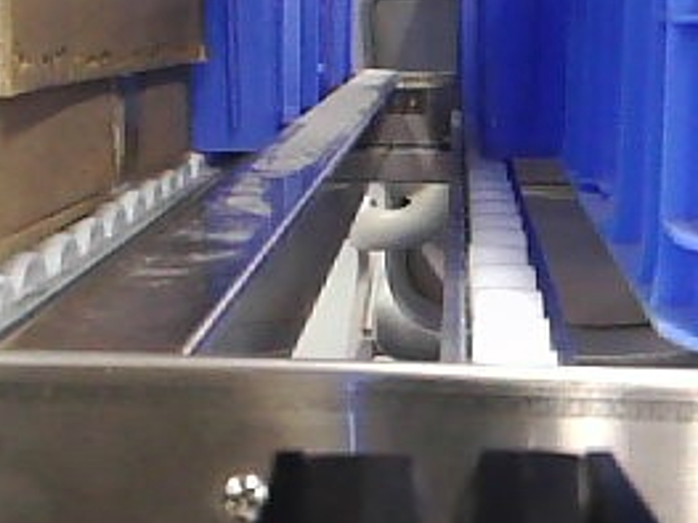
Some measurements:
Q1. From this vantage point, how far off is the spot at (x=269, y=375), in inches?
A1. Looks like 10.2 inches.

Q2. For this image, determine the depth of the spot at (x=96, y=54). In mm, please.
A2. 526 millimetres.

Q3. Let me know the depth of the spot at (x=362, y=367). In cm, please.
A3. Roughly 25.0 centimetres from the viewpoint.

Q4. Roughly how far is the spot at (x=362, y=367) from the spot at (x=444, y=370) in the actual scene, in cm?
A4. Close to 2.0 centimetres.

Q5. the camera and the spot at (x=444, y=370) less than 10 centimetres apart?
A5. No.

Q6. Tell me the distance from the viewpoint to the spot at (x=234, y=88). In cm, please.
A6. Roughly 74.7 centimetres from the viewpoint.

